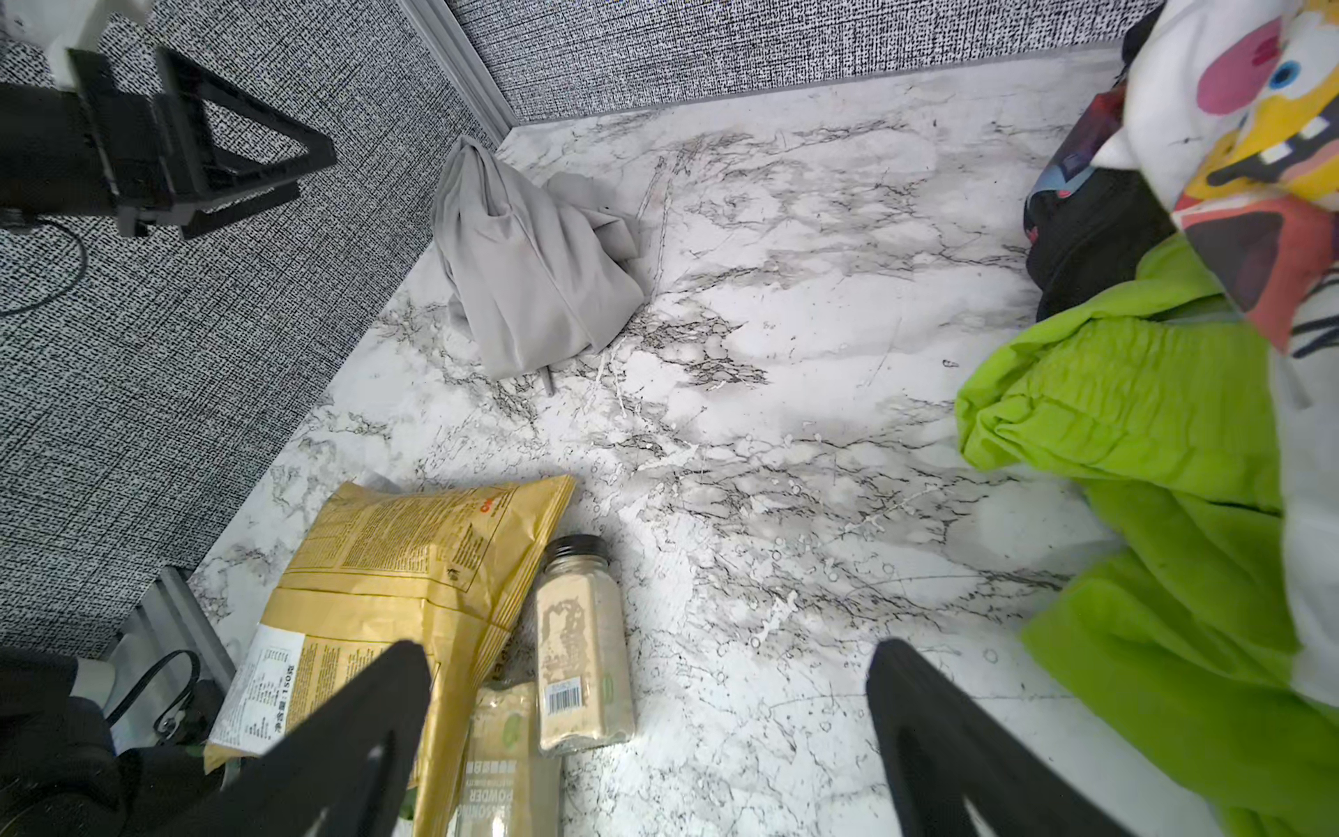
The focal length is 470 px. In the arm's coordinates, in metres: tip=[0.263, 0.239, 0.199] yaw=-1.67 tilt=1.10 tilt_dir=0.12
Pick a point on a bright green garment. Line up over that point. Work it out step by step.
Bright green garment: pixel (1123, 396)
Where the gripper would land: (794, 706)
Error right in the image ≈ 0.164 m
Error up in the image ≈ 0.099 m
Image right, in the arm's axes = (cos(yaw), sin(yaw)) = (cos(-1.67), sin(-1.67)) = (-0.099, -0.995)
Image up, in the arm's axes = (-sin(yaw), cos(yaw)) = (0.995, -0.099)
Move = error right × image right + error up × image up = 0.164 × (-0.099, -0.995) + 0.099 × (0.995, -0.099) = (0.082, -0.173) m
Target = tip + move = (0.263, 0.239) + (0.082, -0.173) = (0.345, 0.066) m
Distance to move = √(0.082² + (-0.173)²) = 0.191 m
Lined up before moving (within 0.02 m)? 0.191 ≥ 0.02, so no
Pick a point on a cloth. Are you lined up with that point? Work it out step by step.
Cloth: pixel (546, 300)
Where the gripper would land: (794, 706)
Error right in the image ≈ -0.139 m
Error up in the image ≈ 0.266 m
Image right, in the arm's axes = (cos(yaw), sin(yaw)) = (cos(-1.67), sin(-1.67)) = (-0.099, -0.995)
Image up, in the arm's axes = (-sin(yaw), cos(yaw)) = (0.995, -0.099)
Move = error right × image right + error up × image up = -0.139 × (-0.099, -0.995) + 0.266 × (0.995, -0.099) = (0.278, 0.112) m
Target = tip + move = (0.263, 0.239) + (0.278, 0.112) = (0.541, 0.351) m
Distance to move = √(0.278² + 0.112²) = 0.300 m
Lined up (within 0.02 m)? 0.300 ≥ 0.02, so no
